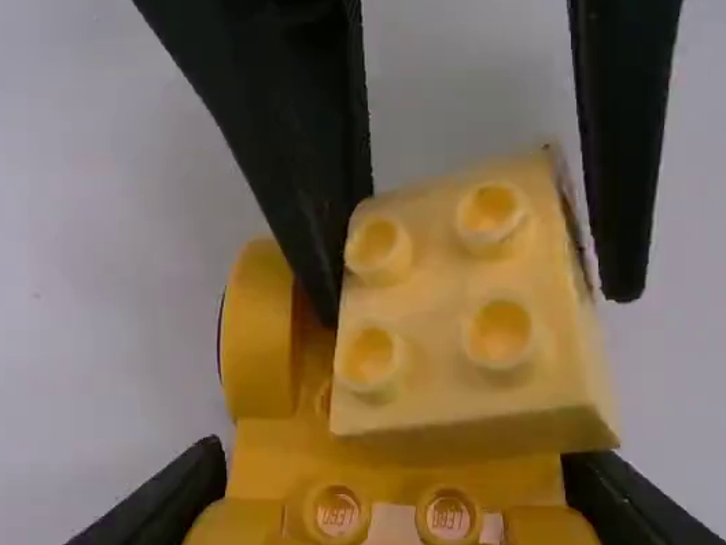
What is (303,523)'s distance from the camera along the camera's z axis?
0.245 feet

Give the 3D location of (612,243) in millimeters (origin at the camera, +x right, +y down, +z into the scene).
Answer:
(32, -4, 67)

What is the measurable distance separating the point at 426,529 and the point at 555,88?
0.129m

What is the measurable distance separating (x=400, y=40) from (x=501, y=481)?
0.139 metres

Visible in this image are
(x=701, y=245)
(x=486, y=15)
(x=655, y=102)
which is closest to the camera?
(x=655, y=102)

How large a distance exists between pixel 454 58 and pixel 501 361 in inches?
5.01

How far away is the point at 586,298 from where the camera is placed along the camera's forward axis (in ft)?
0.237

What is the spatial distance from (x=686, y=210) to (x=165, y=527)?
13.1 cm

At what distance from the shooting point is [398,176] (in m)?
0.140

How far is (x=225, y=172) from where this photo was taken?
14.4cm

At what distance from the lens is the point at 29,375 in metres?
0.118

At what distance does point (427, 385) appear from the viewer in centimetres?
6.5

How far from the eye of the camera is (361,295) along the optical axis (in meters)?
0.074

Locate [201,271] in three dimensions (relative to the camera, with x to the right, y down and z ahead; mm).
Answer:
(-38, 0, 129)

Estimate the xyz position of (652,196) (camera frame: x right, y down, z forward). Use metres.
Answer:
(0.036, -0.009, 0.064)

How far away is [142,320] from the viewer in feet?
0.405

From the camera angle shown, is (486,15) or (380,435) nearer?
(380,435)

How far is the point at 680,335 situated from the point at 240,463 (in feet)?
0.310

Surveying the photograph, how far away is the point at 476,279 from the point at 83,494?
88 millimetres

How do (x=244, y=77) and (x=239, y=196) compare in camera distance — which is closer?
(x=244, y=77)

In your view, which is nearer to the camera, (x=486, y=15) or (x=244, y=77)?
(x=244, y=77)

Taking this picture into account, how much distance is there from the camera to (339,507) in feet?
0.252

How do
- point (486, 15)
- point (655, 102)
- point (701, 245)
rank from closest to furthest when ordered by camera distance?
point (655, 102), point (701, 245), point (486, 15)
